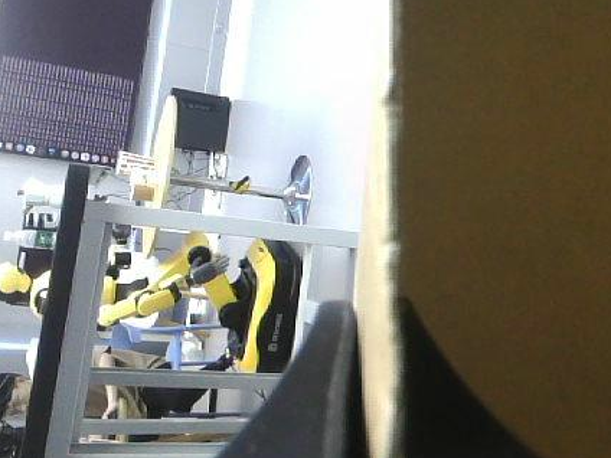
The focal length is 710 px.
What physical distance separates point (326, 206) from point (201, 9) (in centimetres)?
227.1

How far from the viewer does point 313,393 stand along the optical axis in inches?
3.47

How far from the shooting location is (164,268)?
3.814 metres

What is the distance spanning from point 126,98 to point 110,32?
0.431 m

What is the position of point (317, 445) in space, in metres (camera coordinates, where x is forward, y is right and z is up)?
(0.077, 0.001, -0.023)

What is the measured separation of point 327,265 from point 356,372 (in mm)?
2889

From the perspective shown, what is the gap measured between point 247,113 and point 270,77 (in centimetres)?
44.5

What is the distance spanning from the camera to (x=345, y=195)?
9.566ft

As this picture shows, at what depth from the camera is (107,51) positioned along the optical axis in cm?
458.1

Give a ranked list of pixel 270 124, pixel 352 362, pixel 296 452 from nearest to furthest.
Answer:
pixel 296 452 < pixel 352 362 < pixel 270 124

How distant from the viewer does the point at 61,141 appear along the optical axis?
4.555m

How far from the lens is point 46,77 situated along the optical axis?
4.507 meters

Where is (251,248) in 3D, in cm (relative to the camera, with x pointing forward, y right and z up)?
(366.1, -27.1, -9.6)

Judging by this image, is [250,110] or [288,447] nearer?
[288,447]

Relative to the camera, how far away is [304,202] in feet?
10.960

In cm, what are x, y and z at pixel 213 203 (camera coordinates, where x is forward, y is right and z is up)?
(460.2, -58.0, 16.4)

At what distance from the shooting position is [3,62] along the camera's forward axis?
4446 millimetres

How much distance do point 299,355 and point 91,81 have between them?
4.764 meters

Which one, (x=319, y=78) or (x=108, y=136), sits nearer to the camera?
(x=319, y=78)

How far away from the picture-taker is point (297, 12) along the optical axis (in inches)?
146.75

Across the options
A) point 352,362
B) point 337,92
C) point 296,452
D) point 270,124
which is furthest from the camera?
point 270,124

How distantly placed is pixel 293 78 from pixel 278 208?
2.253 feet

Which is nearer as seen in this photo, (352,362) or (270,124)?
(352,362)
